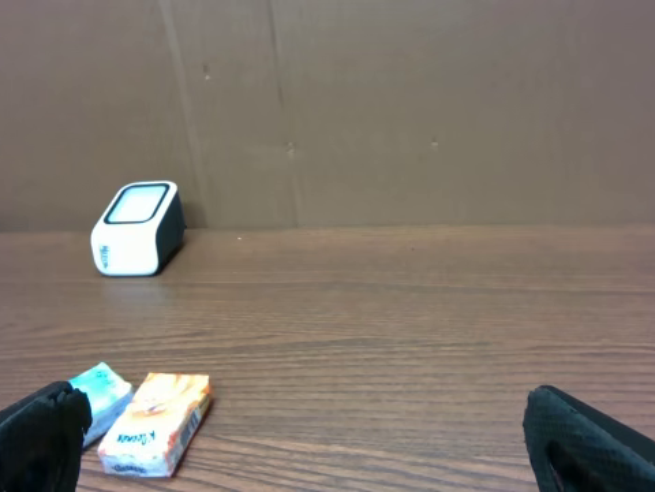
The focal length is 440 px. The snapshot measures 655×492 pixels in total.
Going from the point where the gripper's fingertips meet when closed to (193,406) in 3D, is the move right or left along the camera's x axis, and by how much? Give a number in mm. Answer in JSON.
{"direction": "left", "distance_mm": 94}

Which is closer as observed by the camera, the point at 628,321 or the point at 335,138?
the point at 628,321

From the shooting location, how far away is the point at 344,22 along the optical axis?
53.1cm

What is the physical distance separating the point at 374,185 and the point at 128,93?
37.1 cm

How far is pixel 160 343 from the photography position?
42.8cm

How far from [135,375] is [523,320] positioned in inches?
13.98

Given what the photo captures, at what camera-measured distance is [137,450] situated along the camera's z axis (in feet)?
0.930

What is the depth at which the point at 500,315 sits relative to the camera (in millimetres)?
424

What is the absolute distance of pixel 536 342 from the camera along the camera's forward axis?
1.258 ft

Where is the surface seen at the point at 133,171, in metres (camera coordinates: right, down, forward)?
(-0.300, -0.115, 0.671)

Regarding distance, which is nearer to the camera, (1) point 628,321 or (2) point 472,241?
(1) point 628,321

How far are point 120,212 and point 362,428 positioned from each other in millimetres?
425

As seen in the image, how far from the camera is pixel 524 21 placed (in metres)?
0.501

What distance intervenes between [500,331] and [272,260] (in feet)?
0.936

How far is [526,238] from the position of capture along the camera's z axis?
55.9 cm

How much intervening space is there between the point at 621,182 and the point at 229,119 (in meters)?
0.513

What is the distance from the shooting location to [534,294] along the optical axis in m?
0.449

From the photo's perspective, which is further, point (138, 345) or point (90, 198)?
point (90, 198)

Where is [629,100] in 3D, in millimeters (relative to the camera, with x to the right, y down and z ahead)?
(350, -169, 518)

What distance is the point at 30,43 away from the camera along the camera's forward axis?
0.611m

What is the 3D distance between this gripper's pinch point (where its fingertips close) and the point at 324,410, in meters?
0.256

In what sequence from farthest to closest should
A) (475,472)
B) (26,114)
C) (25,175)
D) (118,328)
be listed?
(25,175) > (26,114) > (118,328) > (475,472)

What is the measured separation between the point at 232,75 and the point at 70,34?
240 mm

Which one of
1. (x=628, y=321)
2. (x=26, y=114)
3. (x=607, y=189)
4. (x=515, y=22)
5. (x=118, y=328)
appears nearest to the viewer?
(x=628, y=321)

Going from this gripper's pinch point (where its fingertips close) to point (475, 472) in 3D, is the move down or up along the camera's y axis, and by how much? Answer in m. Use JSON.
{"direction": "down", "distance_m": 0.108}

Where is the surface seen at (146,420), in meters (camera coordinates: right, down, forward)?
(-0.126, 0.121, 0.303)

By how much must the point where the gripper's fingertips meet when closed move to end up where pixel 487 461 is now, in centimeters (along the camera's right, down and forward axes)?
(10.6, 10.4, 19.1)
